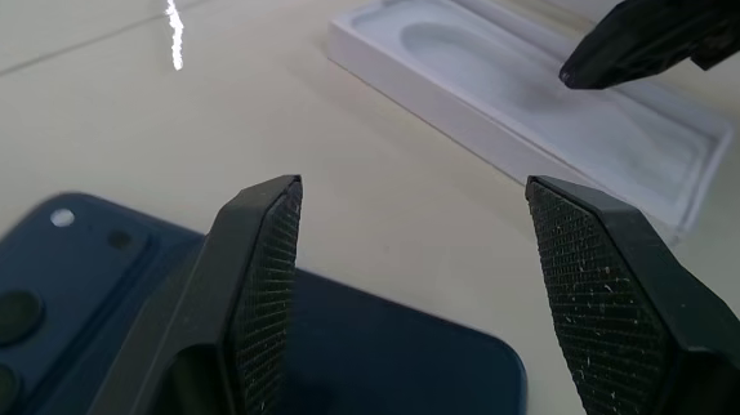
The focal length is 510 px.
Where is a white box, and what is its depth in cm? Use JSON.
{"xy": [467, 65], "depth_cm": 27.1}
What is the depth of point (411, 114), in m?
0.24
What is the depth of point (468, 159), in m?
0.22
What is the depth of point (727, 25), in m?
0.22
